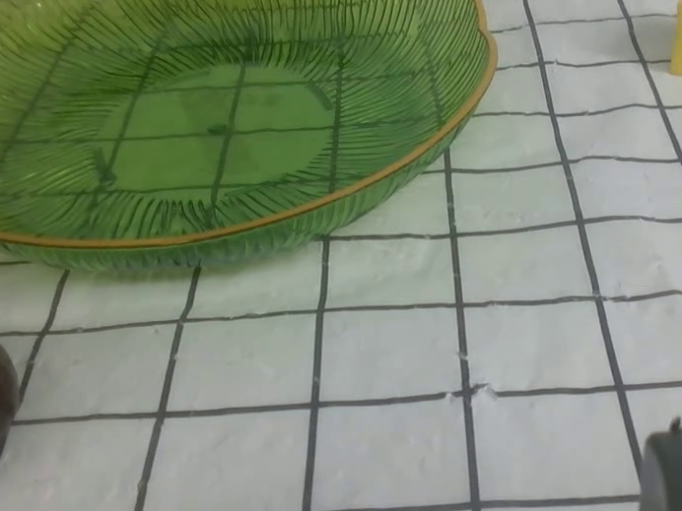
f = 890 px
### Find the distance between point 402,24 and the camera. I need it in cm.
43.4 centimeters

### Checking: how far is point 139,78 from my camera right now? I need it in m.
0.450 meters

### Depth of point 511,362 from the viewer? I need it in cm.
28.1 centimeters

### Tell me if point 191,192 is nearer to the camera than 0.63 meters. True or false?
true

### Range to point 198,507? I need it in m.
0.255 meters

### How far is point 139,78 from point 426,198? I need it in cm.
17.6 centimeters

